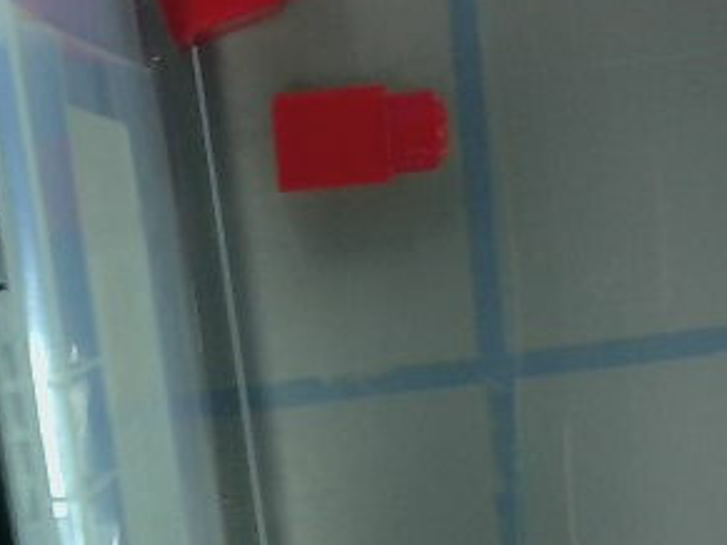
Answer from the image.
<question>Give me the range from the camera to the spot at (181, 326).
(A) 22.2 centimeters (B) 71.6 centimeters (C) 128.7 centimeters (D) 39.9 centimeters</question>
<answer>D</answer>
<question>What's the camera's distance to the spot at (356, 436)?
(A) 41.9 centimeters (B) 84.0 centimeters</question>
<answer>A</answer>
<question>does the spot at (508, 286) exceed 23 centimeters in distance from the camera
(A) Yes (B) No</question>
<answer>A</answer>
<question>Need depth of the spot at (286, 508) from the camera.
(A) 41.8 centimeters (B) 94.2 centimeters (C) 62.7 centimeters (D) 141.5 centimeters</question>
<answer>A</answer>
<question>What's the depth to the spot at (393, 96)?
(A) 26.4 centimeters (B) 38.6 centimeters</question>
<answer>B</answer>
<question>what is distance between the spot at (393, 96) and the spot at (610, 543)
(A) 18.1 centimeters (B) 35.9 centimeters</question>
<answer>A</answer>
